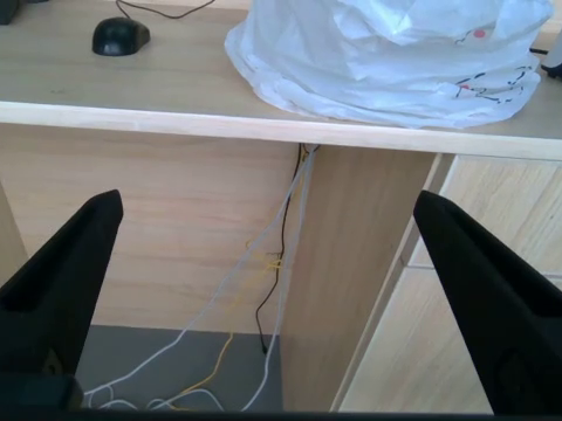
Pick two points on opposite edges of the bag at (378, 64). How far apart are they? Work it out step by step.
Real span ≈ 24.1 cm
Endpoints: (233, 64), (539, 64)
Span in the image = 539 - 233 = 306 px
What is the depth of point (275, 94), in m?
0.303
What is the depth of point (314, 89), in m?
0.282
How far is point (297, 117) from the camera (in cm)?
29.9
